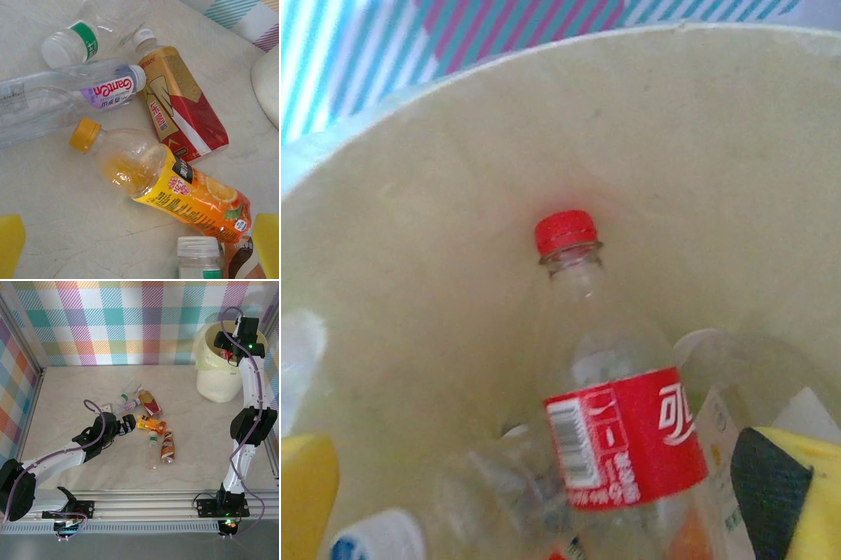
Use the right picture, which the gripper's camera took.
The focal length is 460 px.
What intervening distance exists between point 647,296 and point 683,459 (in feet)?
0.380

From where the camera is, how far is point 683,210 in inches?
8.71

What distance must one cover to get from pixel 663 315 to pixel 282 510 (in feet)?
0.790

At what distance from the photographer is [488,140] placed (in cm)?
17.0

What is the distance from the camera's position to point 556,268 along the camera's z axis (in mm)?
219

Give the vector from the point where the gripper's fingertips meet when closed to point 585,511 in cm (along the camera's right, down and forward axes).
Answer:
(1.5, 5.5, 8.6)

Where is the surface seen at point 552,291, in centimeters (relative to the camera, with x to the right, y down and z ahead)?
(-0.4, 0.5, 22.3)

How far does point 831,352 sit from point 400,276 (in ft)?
0.669

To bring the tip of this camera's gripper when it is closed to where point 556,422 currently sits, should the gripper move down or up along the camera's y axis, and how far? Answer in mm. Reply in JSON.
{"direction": "down", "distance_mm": 24}

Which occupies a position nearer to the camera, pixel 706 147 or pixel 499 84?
pixel 499 84

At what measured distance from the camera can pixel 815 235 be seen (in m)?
0.201

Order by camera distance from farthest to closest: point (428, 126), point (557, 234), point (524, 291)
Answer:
point (524, 291)
point (557, 234)
point (428, 126)

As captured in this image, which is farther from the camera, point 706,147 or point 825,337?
point 825,337

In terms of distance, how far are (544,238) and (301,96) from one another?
0.128 meters

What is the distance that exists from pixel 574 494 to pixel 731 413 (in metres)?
0.101

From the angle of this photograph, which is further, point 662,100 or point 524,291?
point 524,291

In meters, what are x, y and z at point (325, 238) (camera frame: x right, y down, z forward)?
(-0.078, -0.014, 0.146)

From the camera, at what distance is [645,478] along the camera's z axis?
0.564 feet

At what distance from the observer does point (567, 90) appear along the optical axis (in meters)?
0.167

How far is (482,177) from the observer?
17.8cm

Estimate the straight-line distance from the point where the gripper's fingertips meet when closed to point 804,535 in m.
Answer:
0.047

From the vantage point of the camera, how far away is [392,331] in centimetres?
18.7

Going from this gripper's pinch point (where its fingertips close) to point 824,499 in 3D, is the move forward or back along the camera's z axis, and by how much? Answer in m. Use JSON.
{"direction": "back", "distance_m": 0.024}

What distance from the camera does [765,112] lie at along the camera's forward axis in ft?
0.565

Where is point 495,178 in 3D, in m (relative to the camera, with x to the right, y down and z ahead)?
(-0.026, -0.040, 0.182)

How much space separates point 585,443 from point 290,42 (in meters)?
0.201

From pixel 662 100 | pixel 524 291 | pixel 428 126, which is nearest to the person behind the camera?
pixel 428 126
